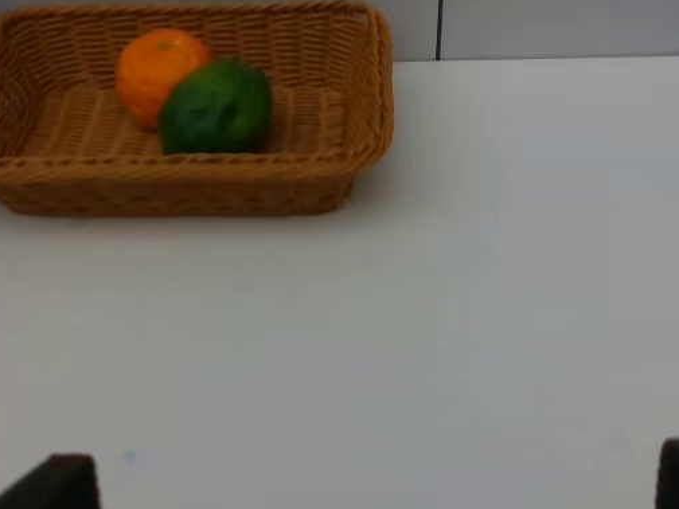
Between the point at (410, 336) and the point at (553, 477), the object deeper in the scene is the point at (410, 336).
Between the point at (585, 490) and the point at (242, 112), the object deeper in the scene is the point at (242, 112).
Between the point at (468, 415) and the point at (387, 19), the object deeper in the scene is the point at (387, 19).
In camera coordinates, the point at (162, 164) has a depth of 499 mm.
